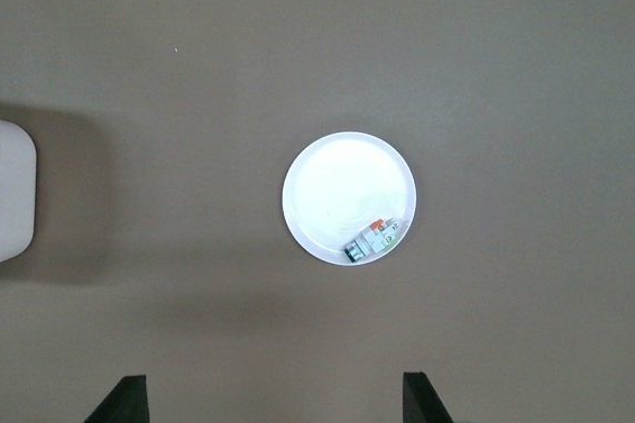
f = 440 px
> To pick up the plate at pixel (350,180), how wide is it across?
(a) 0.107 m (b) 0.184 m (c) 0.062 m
(b)
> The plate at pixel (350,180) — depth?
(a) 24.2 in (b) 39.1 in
(a)
